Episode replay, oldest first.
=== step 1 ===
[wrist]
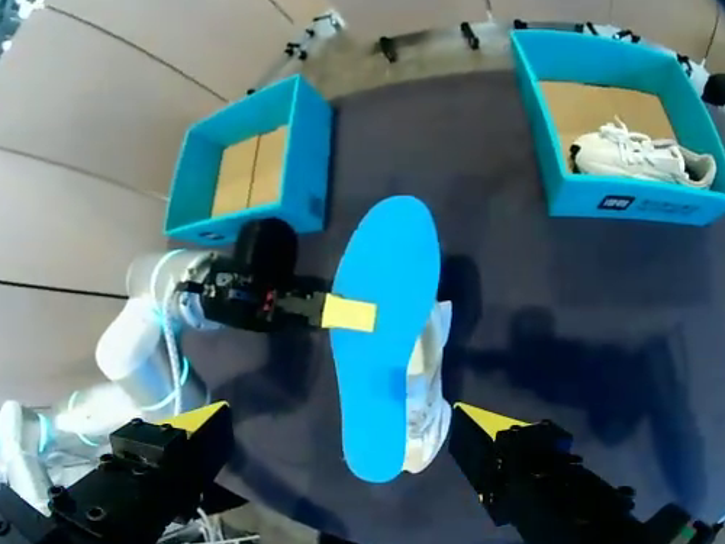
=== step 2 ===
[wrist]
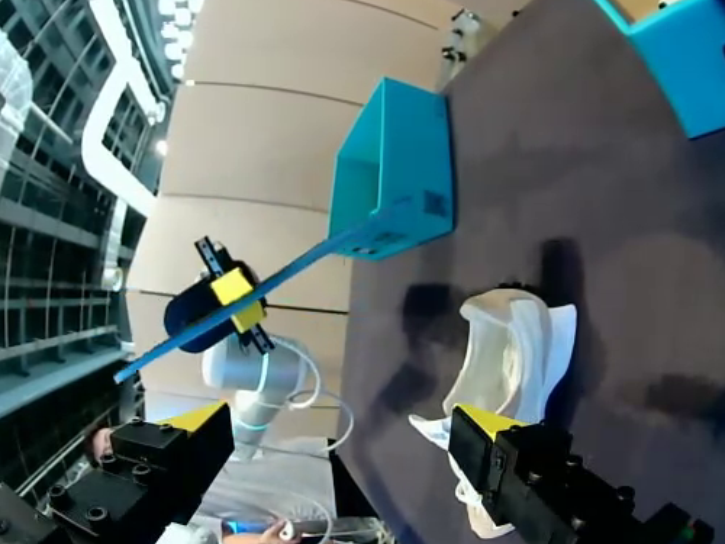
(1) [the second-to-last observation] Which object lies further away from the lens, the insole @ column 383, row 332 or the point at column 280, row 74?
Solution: point at column 280, row 74
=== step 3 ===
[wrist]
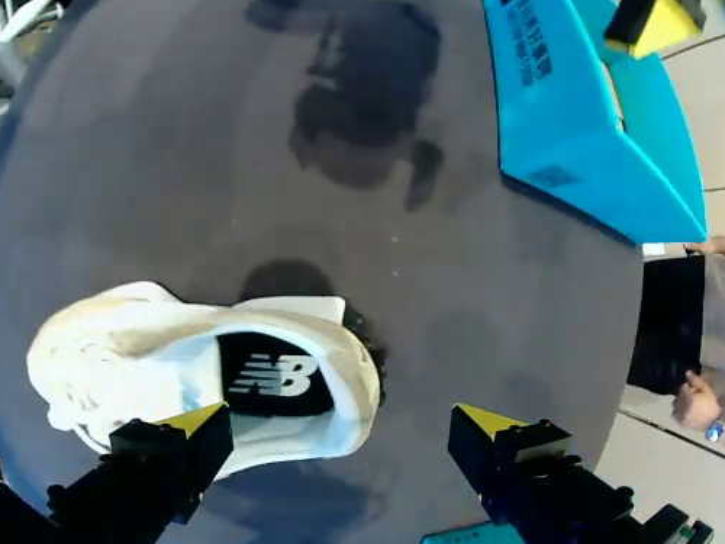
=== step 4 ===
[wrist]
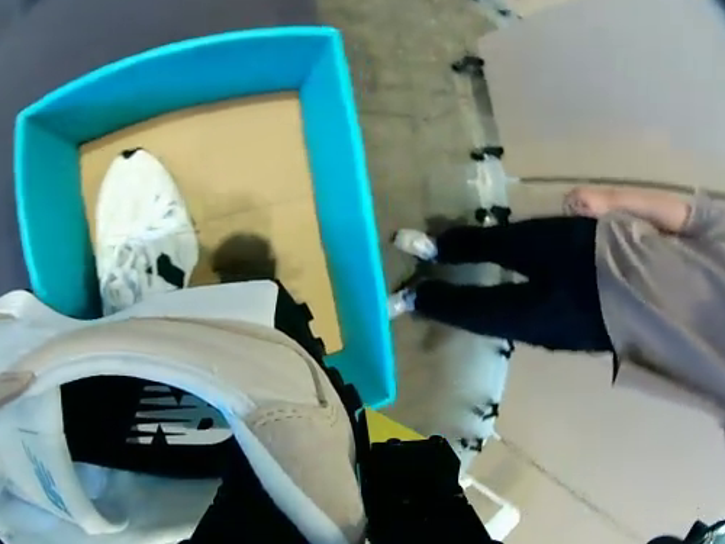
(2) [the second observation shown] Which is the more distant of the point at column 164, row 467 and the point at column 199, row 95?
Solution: point at column 199, row 95
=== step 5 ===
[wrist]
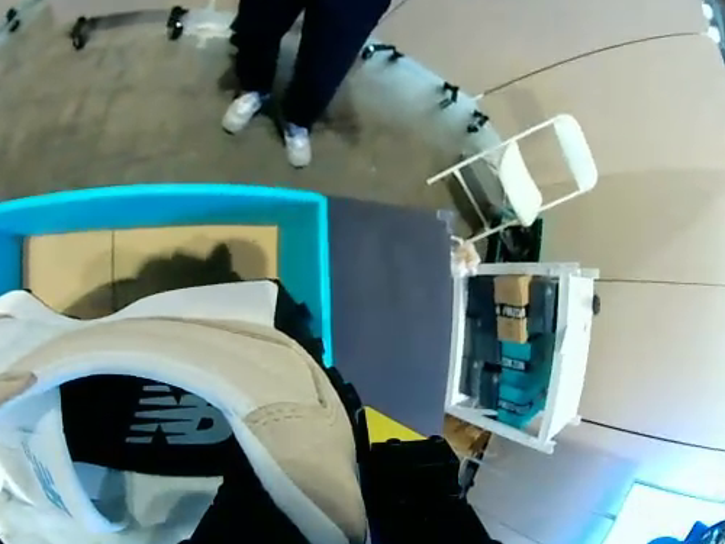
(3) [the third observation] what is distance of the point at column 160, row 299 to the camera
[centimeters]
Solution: 19.0
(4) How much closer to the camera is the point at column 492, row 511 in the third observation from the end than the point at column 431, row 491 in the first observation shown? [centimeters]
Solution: 35.9
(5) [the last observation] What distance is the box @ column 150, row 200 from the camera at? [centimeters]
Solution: 20.4
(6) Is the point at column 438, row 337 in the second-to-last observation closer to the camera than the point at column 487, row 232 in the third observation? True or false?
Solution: false
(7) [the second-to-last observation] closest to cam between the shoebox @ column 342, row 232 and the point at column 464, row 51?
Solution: shoebox @ column 342, row 232
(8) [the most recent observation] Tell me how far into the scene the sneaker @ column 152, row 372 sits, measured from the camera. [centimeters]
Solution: 6.4
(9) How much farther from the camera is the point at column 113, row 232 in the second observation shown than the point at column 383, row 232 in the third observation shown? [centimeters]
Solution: 436.4
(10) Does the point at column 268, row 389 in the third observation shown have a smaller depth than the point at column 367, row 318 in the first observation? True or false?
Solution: true
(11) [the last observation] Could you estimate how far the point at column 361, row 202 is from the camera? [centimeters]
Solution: 46.3
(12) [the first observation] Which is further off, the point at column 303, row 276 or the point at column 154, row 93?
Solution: point at column 154, row 93
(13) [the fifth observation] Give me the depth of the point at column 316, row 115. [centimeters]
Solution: 97.7
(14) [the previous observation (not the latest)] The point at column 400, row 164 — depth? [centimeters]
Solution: 126.1
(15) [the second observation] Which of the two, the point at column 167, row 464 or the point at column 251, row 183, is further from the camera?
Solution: point at column 251, row 183
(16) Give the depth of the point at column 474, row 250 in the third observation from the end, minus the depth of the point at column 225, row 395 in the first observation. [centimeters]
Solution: -37.0
